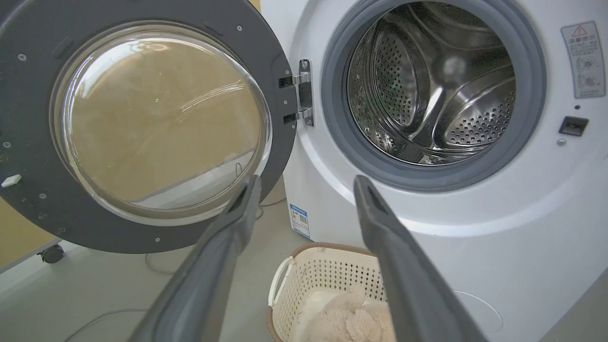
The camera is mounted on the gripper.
Which is at a greater distance from the camera, pixel <546, 270> or pixel <299, 151>? -> pixel <299, 151>
Compare pixel <508, 300> with pixel <88, 319>: which one is closer to the camera? -> pixel <508, 300>
Any idea how far pixel <495, 195> is from pixel <546, 270>? Don't use digits. -> five inches
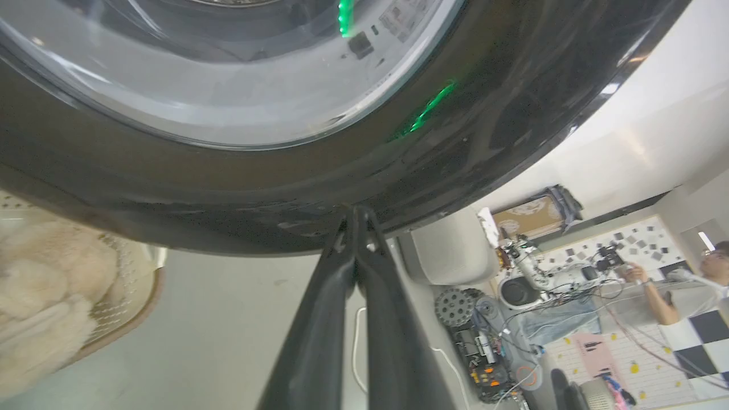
Which is at a greater distance from the camera, pixel <151, 291> or pixel <170, 281>? -> pixel <170, 281>
Compare pixel <71, 351> with pixel <77, 281>: which one is closer to the camera? -> pixel <71, 351>
Any idea how far pixel <151, 291> is from pixel <77, 281>? Don't use digits. -> four inches
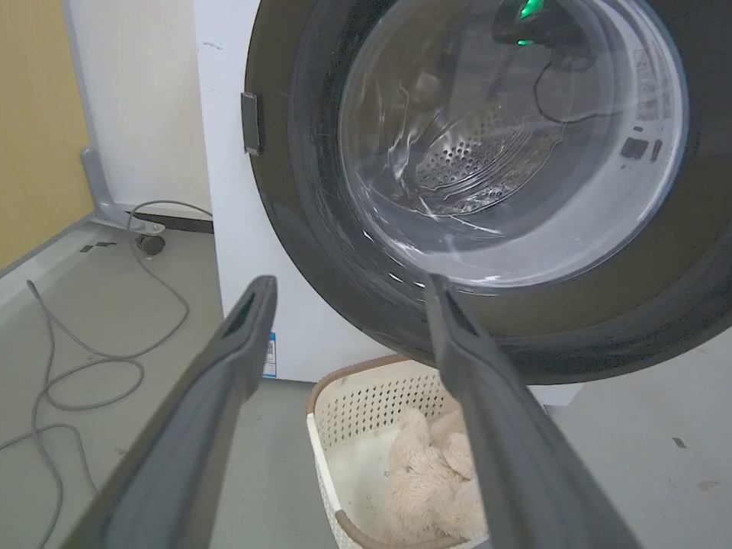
Which is at a greater distance from the camera, pixel <267, 93> or pixel <544, 237>? -> pixel <544, 237>
Compare pixel <1, 338> with pixel <457, 194>: which one is closer to the camera? -> pixel <457, 194>
Any idea how far pixel <1, 338> is from pixel <544, 237>? Don't use digits. -> forty inches
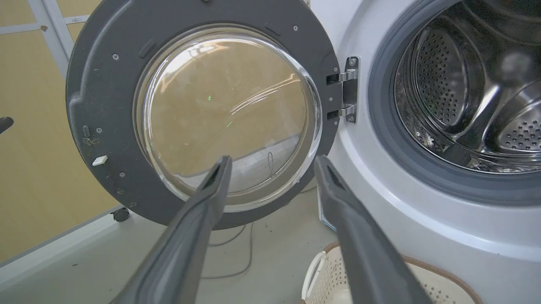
Which is at a greater distance from the camera, pixel <450, 96> or pixel <102, 221>? -> pixel <102, 221>
Compare pixel <89, 253> with pixel <456, 108>: which one is closer to the camera? -> pixel <456, 108>
Any idea how far pixel <89, 253> is from pixel <102, 221>? Don't use digits. -> six inches
